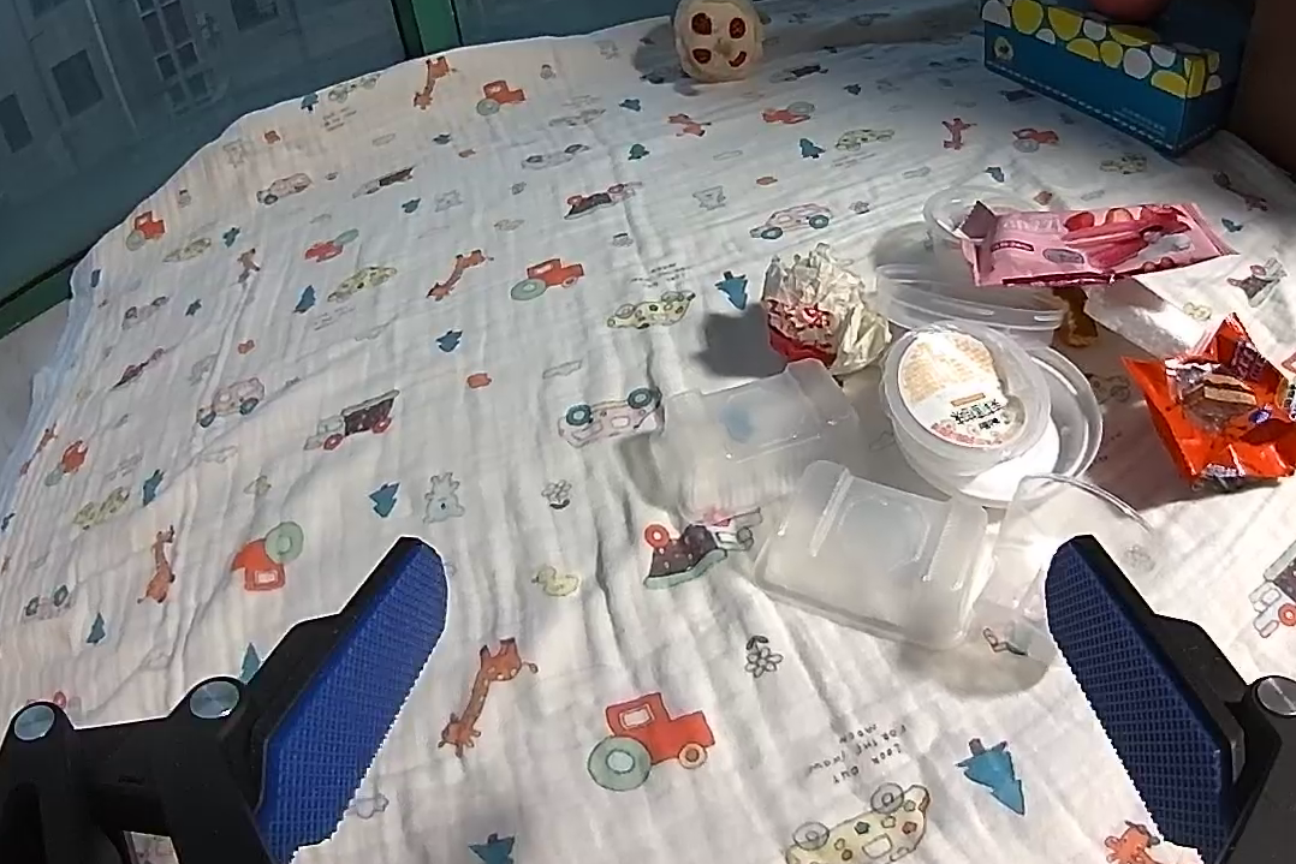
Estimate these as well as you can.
In this shot, the vertical image direction of the orange snack wrapper seen at [1222, 407] with respect to the pink wrapper seen at [1082, 238] is down.
To place the printed cloth seen at [453, 359] at the crumpled paper wrapper seen at [818, 307], the robot would have to move it horizontally to the right in the image.
toward the small round toy, the camera-relative depth direction for the round lidded cup: farther
